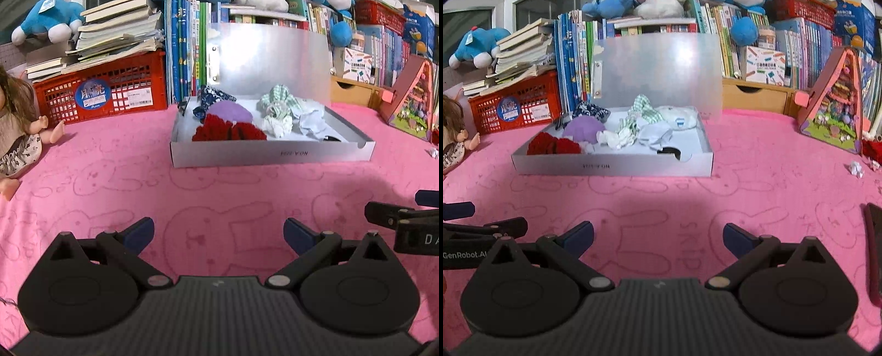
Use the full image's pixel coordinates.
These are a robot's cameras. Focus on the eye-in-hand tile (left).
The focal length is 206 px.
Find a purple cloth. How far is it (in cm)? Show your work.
Pixel: (233, 111)
Edge pixels: (210, 106), (253, 117)
Apparent span = √((253 − 210)² + (117 − 106)²) = 44 px
Actual span ≈ 7.3 cm
Distance = focal length × actual span ÷ apparent span = 206 × 7.3 ÷ 44 = 34.2 cm
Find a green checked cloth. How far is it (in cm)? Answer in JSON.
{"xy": [277, 100], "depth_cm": 35.3}
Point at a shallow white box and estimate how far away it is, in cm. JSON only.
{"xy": [271, 157], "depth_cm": 24.2}
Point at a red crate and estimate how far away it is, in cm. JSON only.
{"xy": [102, 90], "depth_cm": 40.6}
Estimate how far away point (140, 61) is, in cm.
37.8
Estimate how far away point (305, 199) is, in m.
0.199
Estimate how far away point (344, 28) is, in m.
0.387
